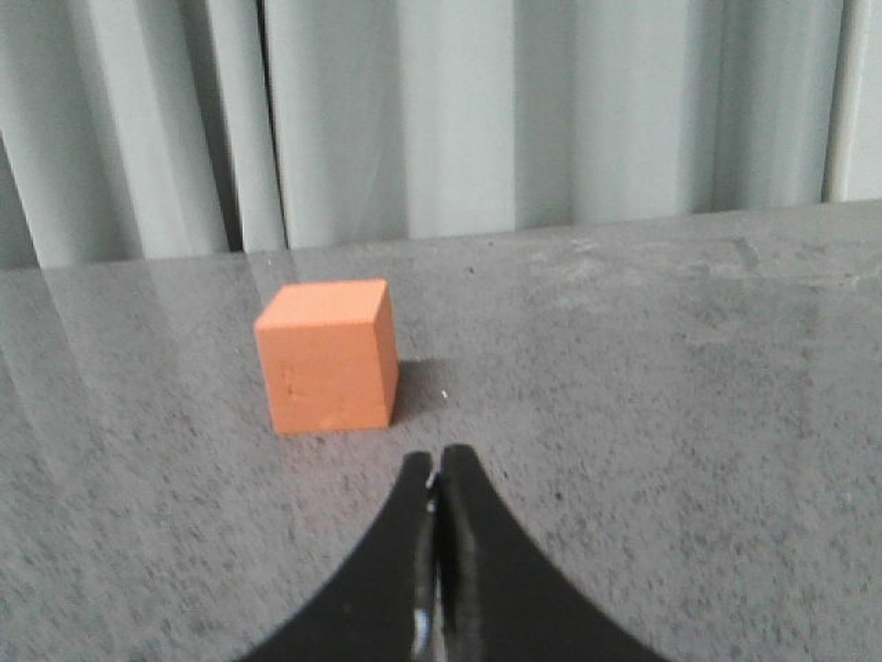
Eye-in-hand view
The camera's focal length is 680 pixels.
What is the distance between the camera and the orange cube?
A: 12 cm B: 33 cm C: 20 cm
B: 33 cm
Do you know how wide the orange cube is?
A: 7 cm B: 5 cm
A: 7 cm
